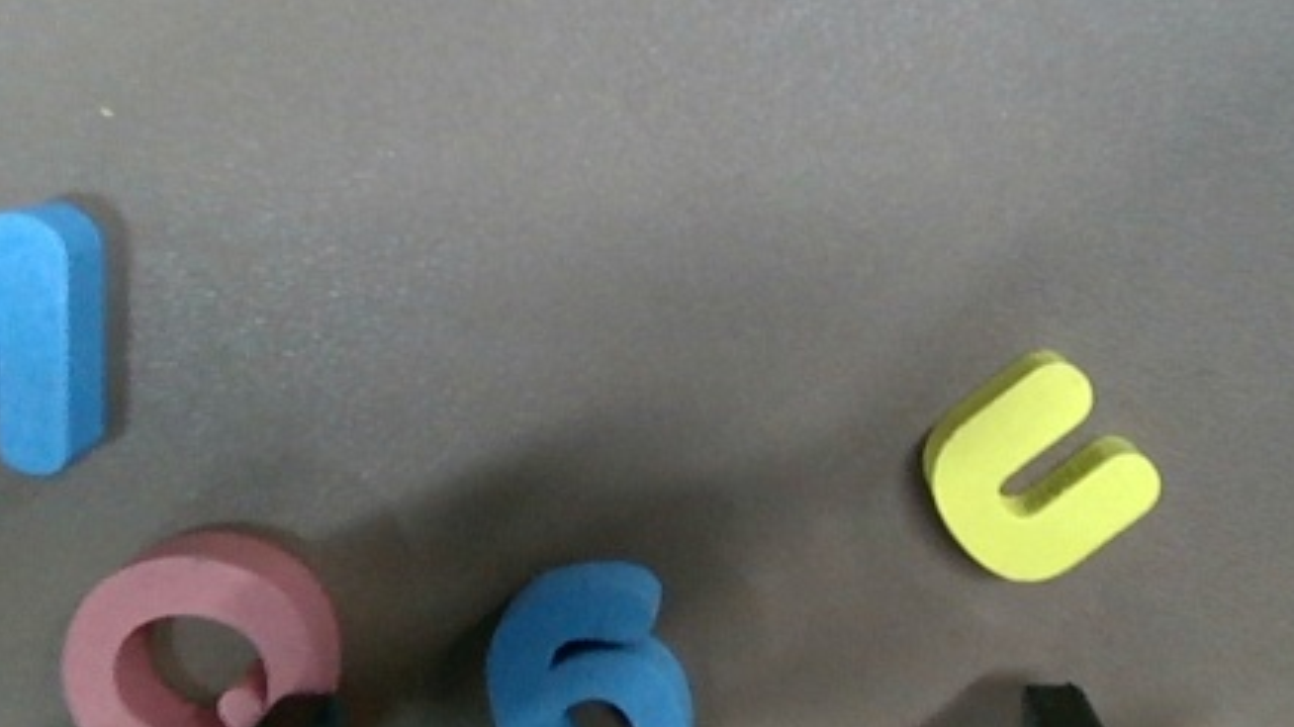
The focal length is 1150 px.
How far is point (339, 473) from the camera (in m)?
0.146
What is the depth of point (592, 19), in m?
0.136
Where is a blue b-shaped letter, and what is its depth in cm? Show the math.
Pixel: (574, 639)
Endpoints: (497, 719), (685, 672)
Size in the image = sqrt((685 - 497)^2 + (719 - 672)^2) = 194 px
Physical size: about 2.4 cm
Distance from the camera = focal length * physical size / size in the image = 1150 * 2.4 / 194 = 14.2 cm
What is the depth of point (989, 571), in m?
0.149
